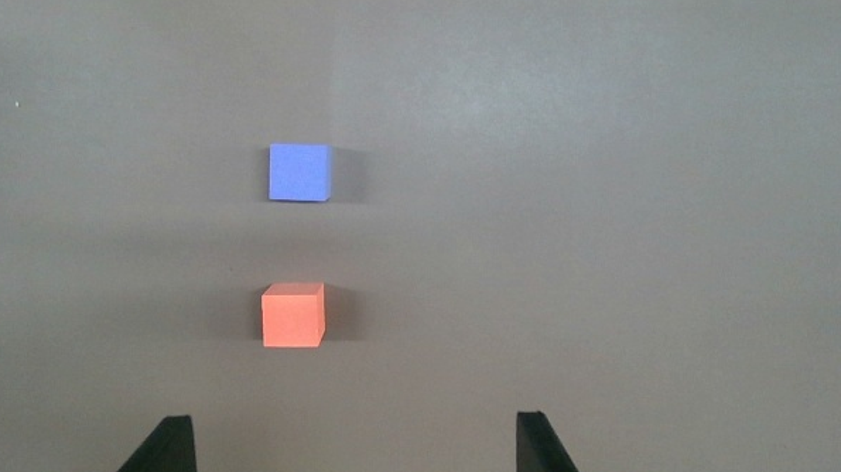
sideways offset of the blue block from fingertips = left: 9 cm
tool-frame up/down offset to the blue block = up: 7 cm
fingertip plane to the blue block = 44 cm
